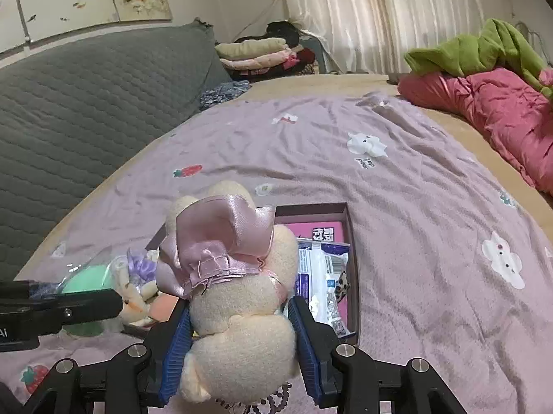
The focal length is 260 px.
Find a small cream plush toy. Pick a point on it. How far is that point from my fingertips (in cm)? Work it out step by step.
Where the fingertips would meet: at (246, 305), depth ≈ 12.9 cm
Small cream plush toy: at (224, 257), depth ≈ 10.1 cm
Forward = object depth - fingertip depth = 10.1 - 12.9 = -2.8 cm
Right of the fingertips ≈ -0.9 cm
Down from the fingertips ≈ -2.8 cm
Straight-line distance = sqrt(forward^2 + right^2 + down^2) = sqrt((-2.8)^2 + (-0.9)^2 + (-2.8)^2) = 4.1 cm
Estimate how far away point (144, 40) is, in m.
0.898
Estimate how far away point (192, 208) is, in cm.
10.3
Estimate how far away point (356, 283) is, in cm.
24.9
